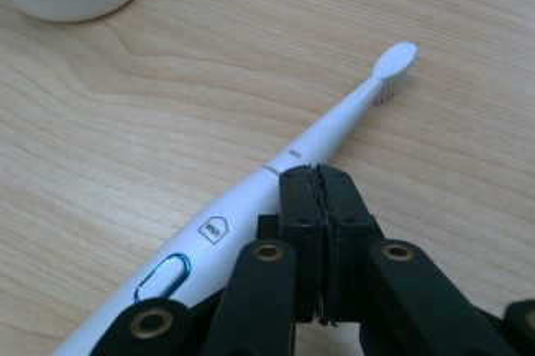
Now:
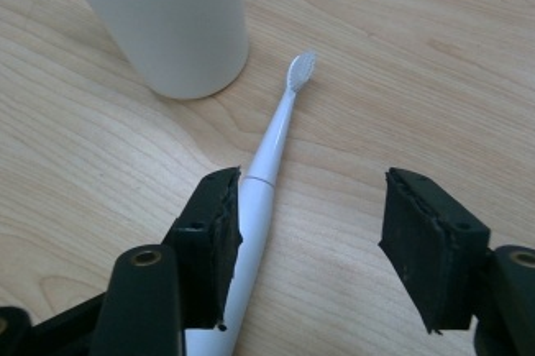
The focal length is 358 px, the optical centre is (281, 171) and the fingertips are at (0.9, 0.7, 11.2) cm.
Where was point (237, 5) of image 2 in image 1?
out of view
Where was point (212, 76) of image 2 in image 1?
out of view
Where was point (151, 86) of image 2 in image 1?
[22, 8]
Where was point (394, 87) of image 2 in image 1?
[322, 5]
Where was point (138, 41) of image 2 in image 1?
out of view
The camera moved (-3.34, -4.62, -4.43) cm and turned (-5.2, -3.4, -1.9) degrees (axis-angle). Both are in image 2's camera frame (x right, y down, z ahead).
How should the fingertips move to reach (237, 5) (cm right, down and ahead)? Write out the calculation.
In image 1: out of view, so can't triangulate
Estimated depth ≈ 18.3 cm
Right of the camera = (x - centre x) * depth / focal length = (237 - 281) * 18.3 / 358 = -2.2 cm
Down from the camera = (y - centre y) * depth / focal length = (5 - 171) * 18.3 / 358 = -8.5 cm
From the fingertips = (right, down, depth) - fingertips = (-2.2, -8.5, 18.3) - (0.9, 0.7, 11.2) = (-3.1, -9.2, 7.1) cm
If I closed now, would that point be between the fingertips? no
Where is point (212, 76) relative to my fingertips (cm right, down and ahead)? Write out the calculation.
In image 1: out of view, so can't triangulate
Estimated depth ≈ 19.8 cm
Right of the camera = (x - centre x) * depth / focal length = (212 - 281) * 19.8 / 358 = -3.8 cm
Down from the camera = (y - centre y) * depth / focal length = (76 - 171) * 19.8 / 358 = -5.3 cm
From the fingertips = (right, down, depth) - fingertips = (-3.8, -5.3, 19.8) - (0.9, 0.7, 11.2) = (-4.7, -6.0, 8.6) cm
If I closed now, would that point be between the fingertips? no
